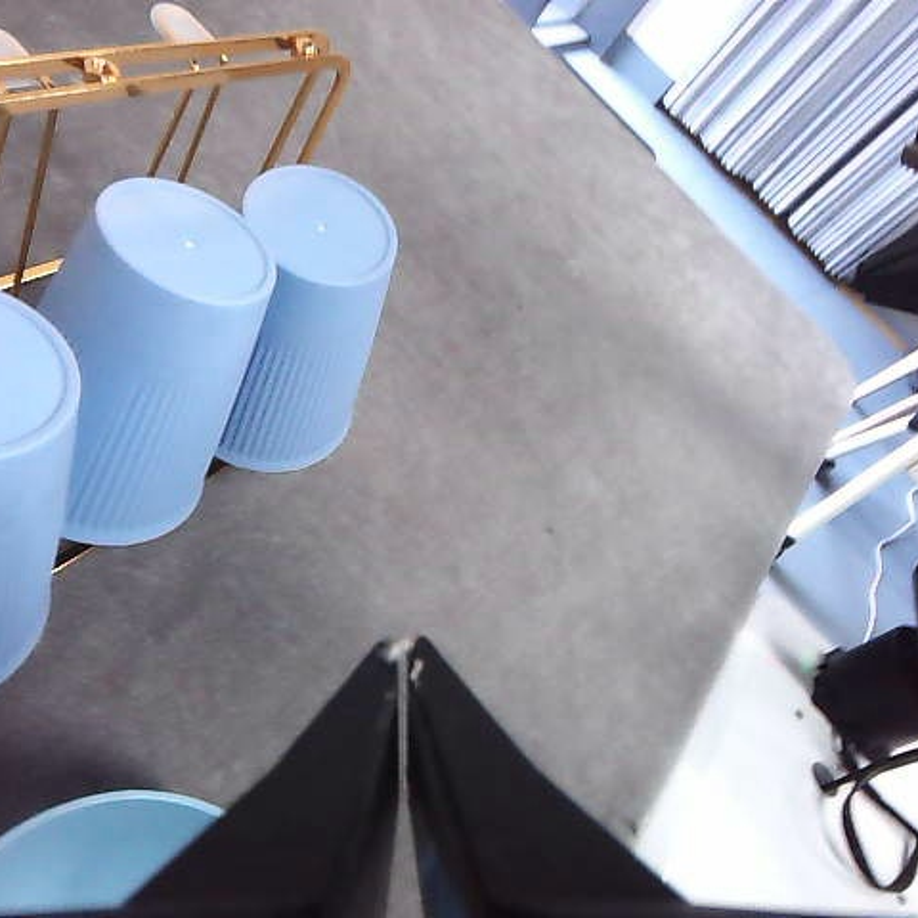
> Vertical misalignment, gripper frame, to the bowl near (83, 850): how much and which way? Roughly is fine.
Shift 0.13 m down to line up.
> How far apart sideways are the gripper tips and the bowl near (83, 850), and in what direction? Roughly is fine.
Close to 0.10 m to the left.
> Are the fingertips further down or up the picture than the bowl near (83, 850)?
The fingertips are further up in the picture.
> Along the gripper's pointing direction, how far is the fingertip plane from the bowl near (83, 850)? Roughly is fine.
Still 0.10 m.
